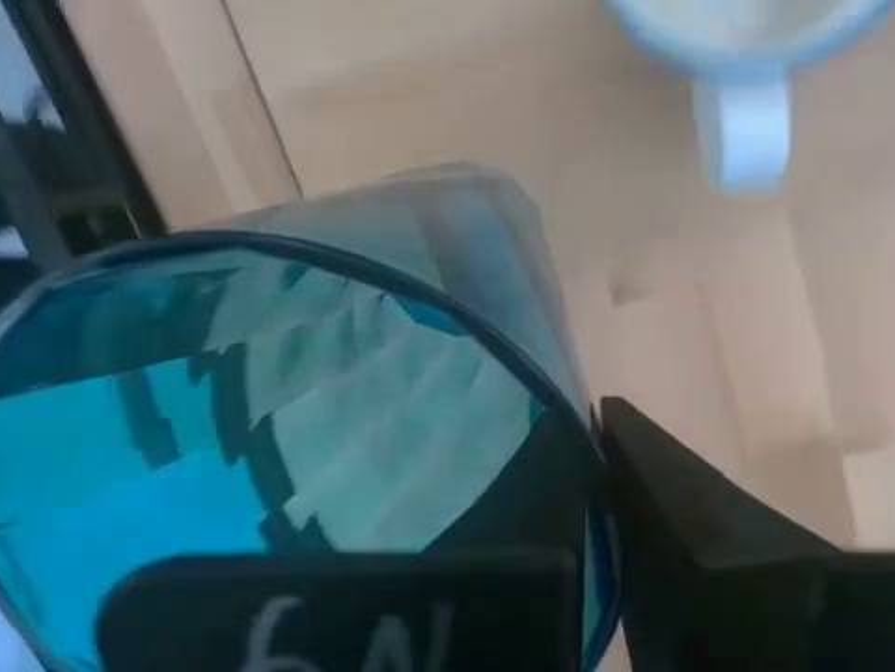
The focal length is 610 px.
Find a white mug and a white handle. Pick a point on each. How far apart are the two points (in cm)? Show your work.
White mug: at (735, 40), depth ≈ 15.0 cm
White handle: at (743, 111), depth ≈ 16.1 cm
Offset across the image ≈ 1.5 cm
Depth offset = 16.1 − 15.0 = 1.1 cm
Total distance = √(offset across the image² + depth offset²) = √(1.5² + 1.1²) = 1.9 cm
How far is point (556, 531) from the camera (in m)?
0.062
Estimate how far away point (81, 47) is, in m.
0.325
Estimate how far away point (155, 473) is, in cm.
11.0
